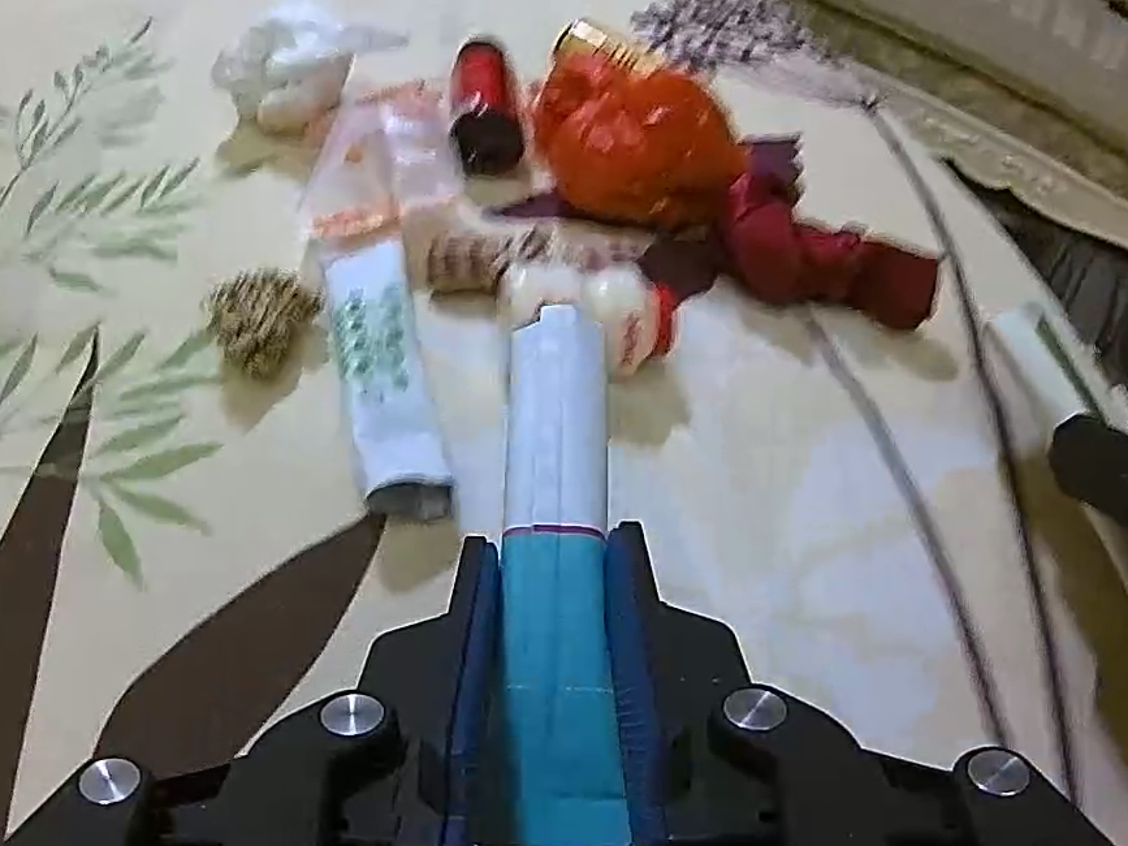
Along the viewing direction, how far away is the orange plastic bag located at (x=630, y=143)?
about 8.2 in
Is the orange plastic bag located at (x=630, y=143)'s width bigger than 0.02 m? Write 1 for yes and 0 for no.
1
